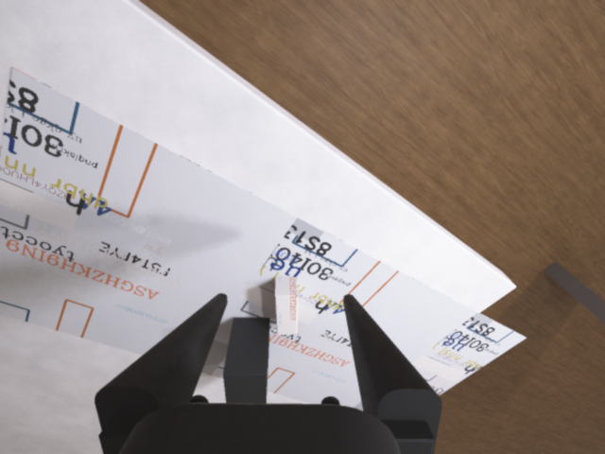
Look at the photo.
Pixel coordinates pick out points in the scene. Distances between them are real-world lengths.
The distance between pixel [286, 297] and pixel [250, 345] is 7.0 centimetres.
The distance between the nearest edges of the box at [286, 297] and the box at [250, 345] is 0.9 centimetres.
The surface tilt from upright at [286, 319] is 90 degrees.
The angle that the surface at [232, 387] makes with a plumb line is 90 degrees.
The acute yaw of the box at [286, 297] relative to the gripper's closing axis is 89 degrees.
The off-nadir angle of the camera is 32 degrees.
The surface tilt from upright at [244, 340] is 0 degrees.
